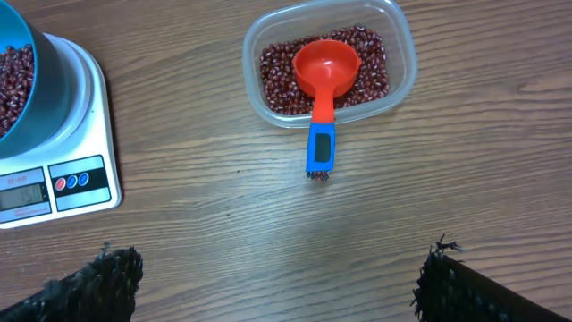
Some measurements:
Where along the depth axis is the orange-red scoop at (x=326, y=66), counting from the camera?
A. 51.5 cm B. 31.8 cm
B.
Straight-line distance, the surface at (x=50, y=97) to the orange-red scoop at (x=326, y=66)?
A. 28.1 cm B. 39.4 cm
A.
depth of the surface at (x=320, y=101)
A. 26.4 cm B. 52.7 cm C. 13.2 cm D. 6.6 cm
A.
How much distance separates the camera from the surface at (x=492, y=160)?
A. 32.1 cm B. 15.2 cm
A.
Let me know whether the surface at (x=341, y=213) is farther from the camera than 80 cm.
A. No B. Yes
A.
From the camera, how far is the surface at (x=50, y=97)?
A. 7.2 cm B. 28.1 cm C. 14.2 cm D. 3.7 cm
B.
